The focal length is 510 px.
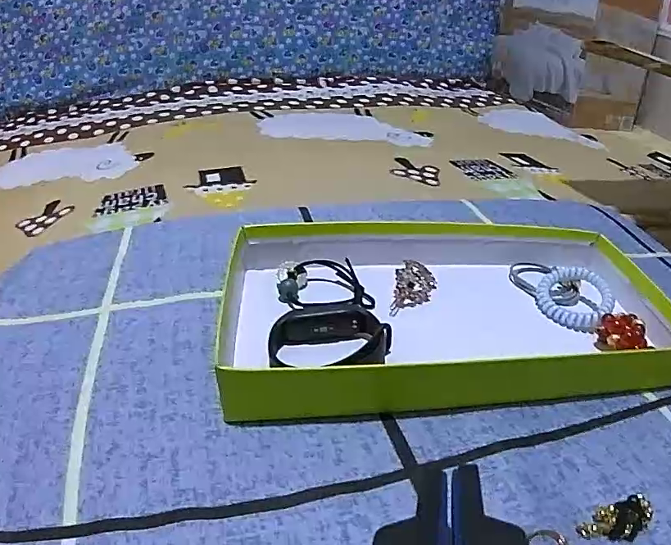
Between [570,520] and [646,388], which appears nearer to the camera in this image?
[570,520]

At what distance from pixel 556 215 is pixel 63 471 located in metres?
0.46

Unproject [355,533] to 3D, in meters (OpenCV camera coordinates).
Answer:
(0.005, 0.102, 0.180)

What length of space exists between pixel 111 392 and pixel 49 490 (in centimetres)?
6.9

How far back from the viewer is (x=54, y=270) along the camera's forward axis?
1.184 feet

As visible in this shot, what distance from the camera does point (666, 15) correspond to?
3.865 ft

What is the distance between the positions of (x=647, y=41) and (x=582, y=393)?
139.9 centimetres

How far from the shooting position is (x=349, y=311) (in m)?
0.28

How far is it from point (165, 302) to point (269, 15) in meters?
1.19

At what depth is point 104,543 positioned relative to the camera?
6.74 inches

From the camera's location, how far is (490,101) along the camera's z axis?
136.3 centimetres

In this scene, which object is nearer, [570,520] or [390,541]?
[390,541]

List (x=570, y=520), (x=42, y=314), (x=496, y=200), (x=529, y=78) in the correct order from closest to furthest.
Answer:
(x=570, y=520) < (x=42, y=314) < (x=496, y=200) < (x=529, y=78)

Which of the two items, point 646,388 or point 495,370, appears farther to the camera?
point 646,388

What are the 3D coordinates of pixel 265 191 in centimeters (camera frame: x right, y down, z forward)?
(-9.8, -11.2, 68.8)

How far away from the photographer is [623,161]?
98.8 cm

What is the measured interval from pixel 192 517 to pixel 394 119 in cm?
104.7

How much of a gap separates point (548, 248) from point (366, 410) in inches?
8.73

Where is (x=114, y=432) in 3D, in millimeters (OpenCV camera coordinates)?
(-113, 73, 226)

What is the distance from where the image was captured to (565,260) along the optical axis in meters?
0.38

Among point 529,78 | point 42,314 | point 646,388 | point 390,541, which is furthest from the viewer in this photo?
point 529,78

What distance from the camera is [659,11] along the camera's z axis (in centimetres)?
110.9

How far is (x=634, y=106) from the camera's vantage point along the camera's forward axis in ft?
4.19
